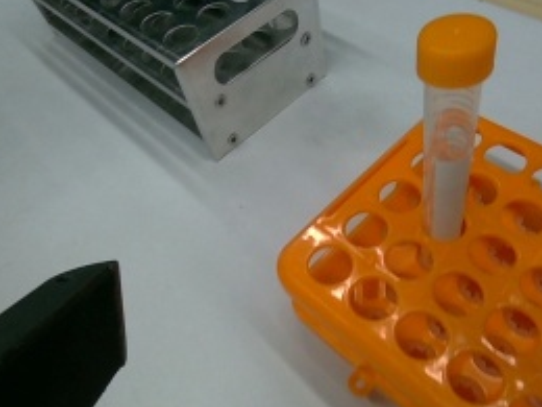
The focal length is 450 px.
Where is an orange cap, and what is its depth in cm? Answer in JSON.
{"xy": [457, 38], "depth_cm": 12.0}
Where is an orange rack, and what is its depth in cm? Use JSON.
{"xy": [436, 312], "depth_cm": 16.6}
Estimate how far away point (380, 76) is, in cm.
30.9
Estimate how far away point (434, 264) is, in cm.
17.7
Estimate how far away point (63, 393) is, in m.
0.073
